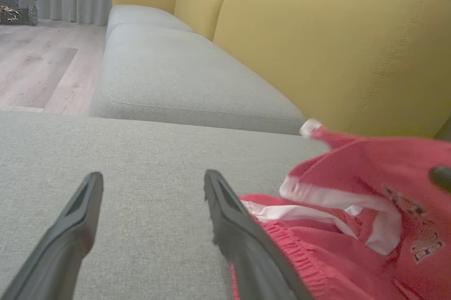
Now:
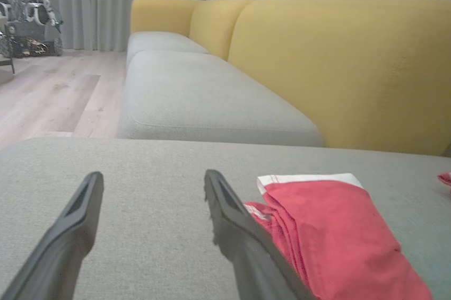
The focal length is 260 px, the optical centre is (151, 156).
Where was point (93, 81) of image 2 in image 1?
[69, 54]
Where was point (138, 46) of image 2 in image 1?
[118, 20]
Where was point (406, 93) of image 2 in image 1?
[398, 84]
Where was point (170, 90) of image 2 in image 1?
[151, 66]
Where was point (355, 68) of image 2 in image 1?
[347, 54]
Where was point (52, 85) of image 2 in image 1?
[24, 56]
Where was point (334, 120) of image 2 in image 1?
[321, 108]
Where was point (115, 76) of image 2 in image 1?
[94, 50]
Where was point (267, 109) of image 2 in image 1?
[253, 93]
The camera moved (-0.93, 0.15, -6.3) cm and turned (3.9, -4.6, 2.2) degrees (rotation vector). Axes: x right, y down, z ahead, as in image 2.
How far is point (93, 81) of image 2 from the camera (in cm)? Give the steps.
Match in image 1: (69, 54)
Lens distortion: small
With the camera's turn undone = (69, 54) rotated by (-3.9, 4.6, -2.2) degrees = (90, 79)
Disparity in x = 90 - 93 = -3 px, too small to triangulate
Depth ≈ 218.0 cm
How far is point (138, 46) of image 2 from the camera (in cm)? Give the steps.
Match in image 1: (118, 20)
Lens distortion: small
With the camera's turn undone = (118, 20) rotated by (-3.9, 4.6, -2.2) degrees = (135, 44)
Disparity in x = 135 - 138 = -3 px, too small to triangulate
Depth ≈ 180.1 cm
